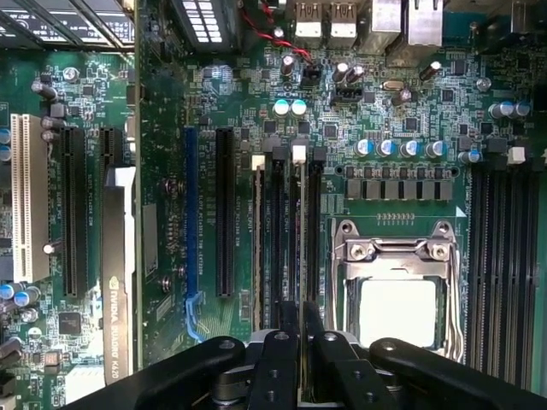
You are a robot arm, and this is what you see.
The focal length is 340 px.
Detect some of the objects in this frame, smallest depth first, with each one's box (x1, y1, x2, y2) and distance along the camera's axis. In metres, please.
- red wire: [242, 9, 312, 63], 0.162 m
- green motherboard: [0, 2, 547, 410], 0.186 m

